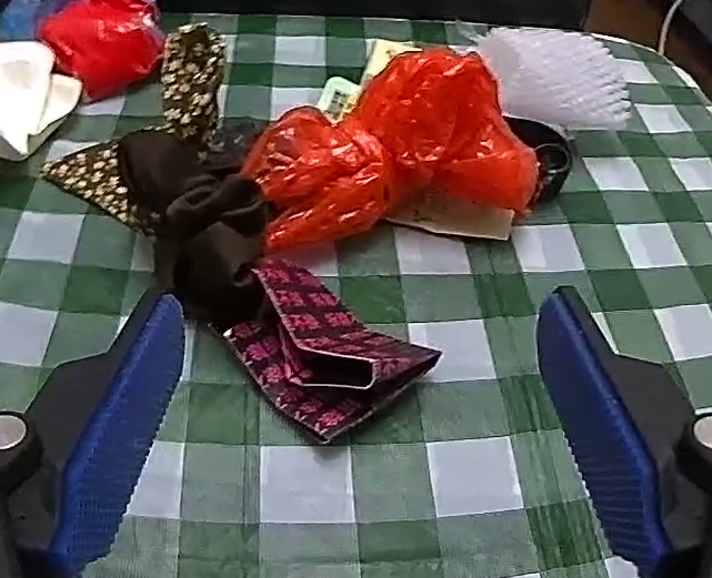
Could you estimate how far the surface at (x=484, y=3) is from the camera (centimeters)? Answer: approx. 44.9 centimeters
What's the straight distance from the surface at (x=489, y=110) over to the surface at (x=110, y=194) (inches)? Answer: approx. 7.2 inches
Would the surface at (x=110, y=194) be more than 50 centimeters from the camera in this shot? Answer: no
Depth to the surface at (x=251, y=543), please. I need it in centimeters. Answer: approx. 21.9 centimeters
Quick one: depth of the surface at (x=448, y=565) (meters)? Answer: approx. 0.220 meters
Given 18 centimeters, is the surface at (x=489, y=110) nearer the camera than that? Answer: no
